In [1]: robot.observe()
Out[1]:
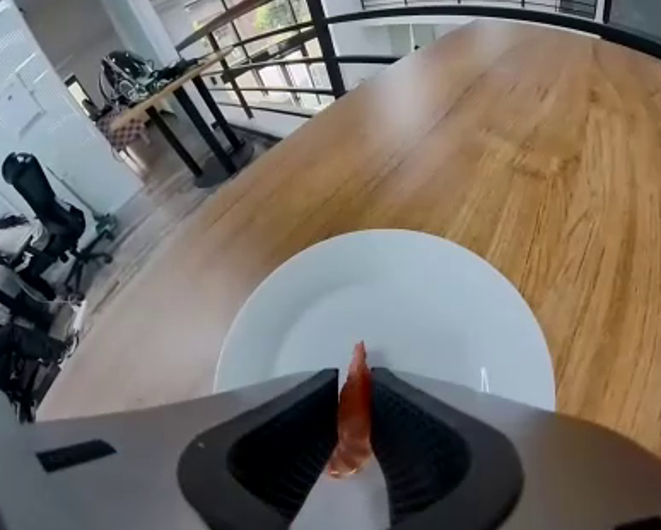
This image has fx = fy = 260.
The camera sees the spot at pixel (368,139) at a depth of 21.0 centimeters.
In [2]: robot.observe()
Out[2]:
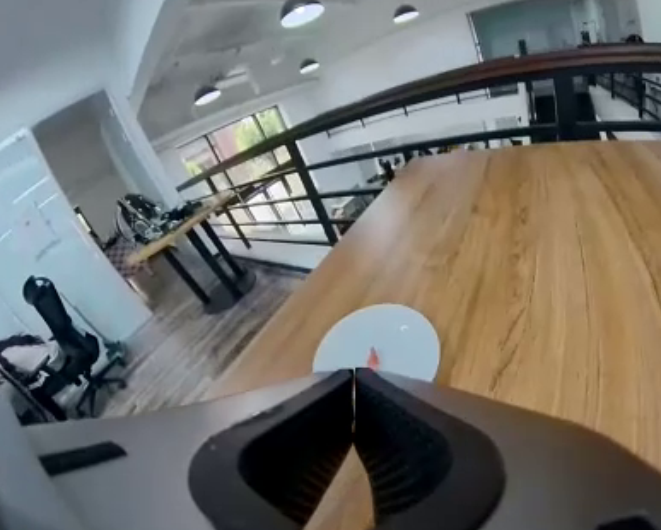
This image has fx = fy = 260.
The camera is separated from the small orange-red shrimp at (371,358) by 29.1 centimeters.
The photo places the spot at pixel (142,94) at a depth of 214.6 centimeters.
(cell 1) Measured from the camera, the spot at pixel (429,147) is 17.8 centimeters away.
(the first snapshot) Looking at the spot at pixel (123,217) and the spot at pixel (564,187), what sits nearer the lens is the spot at pixel (564,187).
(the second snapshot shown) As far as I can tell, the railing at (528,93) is 322.9 centimeters from the camera.
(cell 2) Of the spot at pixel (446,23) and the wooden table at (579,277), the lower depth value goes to the wooden table at (579,277).
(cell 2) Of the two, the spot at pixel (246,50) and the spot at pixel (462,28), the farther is the spot at pixel (246,50).
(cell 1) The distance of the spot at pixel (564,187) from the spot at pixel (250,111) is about 261.8 centimeters.
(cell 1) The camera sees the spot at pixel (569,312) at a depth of 9.0 centimeters.
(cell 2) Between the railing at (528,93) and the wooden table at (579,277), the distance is 533.2 centimeters.
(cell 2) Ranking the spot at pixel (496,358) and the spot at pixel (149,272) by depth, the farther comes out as the spot at pixel (149,272).
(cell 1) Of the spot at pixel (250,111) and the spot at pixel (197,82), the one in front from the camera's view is the spot at pixel (197,82).
